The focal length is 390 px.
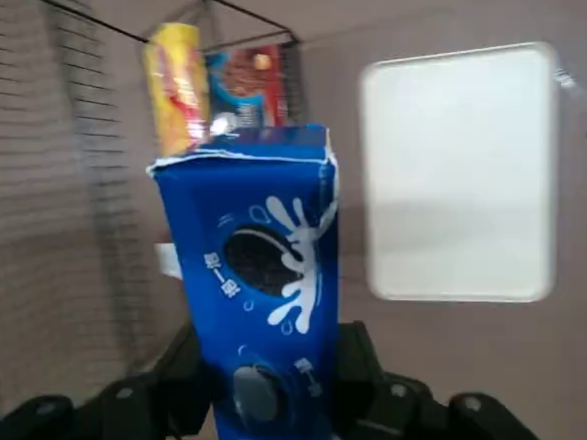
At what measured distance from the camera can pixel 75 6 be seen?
0.712m

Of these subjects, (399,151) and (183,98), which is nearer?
(183,98)

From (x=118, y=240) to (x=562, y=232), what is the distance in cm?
77.8

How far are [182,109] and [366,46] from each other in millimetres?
311

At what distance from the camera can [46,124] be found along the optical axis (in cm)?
77.5

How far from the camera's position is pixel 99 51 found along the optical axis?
28.15 inches

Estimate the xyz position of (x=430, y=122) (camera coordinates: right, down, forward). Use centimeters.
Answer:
(20.9, -14.9, 58.0)

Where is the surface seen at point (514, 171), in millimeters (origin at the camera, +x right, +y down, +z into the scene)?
(326, -72, 560)

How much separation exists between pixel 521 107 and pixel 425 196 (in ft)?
0.599

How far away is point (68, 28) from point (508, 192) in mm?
825

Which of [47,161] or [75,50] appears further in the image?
[47,161]

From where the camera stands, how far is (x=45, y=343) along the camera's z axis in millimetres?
877

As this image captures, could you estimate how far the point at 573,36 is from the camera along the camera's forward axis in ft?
1.683

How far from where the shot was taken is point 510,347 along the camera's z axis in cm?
60.4

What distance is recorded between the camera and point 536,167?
55.1 centimetres

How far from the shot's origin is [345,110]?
2.006ft

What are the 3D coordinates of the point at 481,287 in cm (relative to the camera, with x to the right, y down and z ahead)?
(29.6, 10.7, 60.0)

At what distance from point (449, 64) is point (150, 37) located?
0.507 meters

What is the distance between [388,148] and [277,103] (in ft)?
0.613

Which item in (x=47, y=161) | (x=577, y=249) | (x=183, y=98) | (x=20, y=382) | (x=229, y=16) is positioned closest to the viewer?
(x=183, y=98)

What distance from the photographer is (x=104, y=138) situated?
2.439 ft

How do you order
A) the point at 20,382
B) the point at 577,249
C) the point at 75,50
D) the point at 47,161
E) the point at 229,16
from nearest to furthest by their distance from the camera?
the point at 577,249 < the point at 229,16 < the point at 75,50 < the point at 47,161 < the point at 20,382

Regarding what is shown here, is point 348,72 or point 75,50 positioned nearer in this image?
point 348,72
